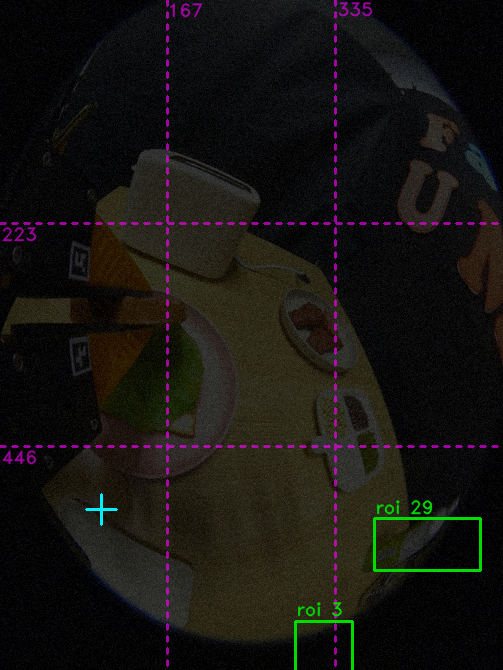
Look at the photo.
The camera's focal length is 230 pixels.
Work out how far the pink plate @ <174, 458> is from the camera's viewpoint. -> about 15.8 centimeters
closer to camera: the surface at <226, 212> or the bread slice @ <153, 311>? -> the bread slice @ <153, 311>
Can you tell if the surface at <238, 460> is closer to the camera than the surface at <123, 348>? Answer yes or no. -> no
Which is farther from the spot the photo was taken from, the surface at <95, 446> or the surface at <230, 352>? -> the surface at <230, 352>
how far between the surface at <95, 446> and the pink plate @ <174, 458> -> about 7.6 centimeters
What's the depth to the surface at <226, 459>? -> about 19.7 centimeters
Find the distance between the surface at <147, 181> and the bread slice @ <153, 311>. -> about 23.4 centimeters
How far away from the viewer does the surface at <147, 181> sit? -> about 22.2 centimeters
